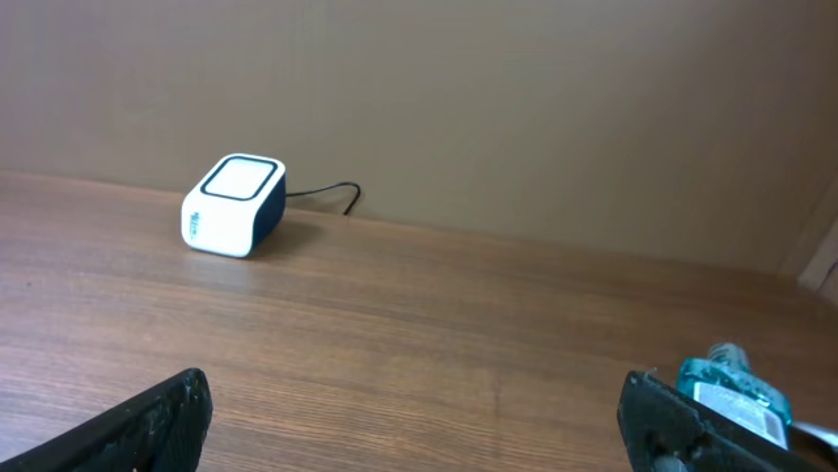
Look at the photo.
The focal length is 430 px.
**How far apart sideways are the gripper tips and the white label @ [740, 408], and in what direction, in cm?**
Roughly 24.4 cm right for the white label @ [740, 408].

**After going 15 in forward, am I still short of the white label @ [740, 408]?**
no

